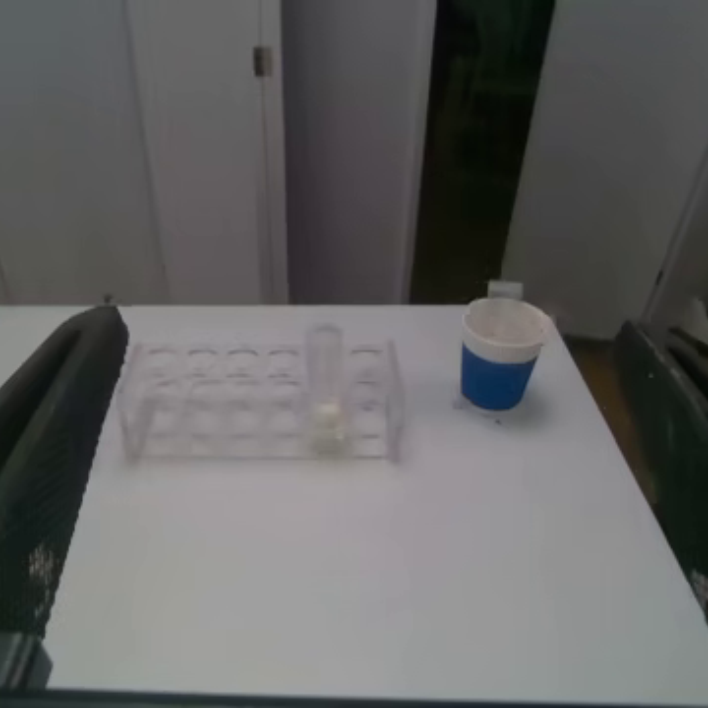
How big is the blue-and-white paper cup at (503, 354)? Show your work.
Actual size: about 10.1 cm
Edges: (501, 410), (505, 300)
Size in the image = sqrt((505 - 501)^2 + (410 - 300)^2) = 110 px
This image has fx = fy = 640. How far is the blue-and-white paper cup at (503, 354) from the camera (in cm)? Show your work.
Depth = focal length * actual size / size in the image = 640 * 10.1 / 110 = 58.8 cm
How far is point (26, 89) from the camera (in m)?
1.279
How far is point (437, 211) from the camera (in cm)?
250.2
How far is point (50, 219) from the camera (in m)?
1.457
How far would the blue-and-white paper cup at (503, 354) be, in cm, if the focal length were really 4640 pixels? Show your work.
Depth = focal length * actual size / size in the image = 4640 * 10.1 / 110 = 426.0 cm
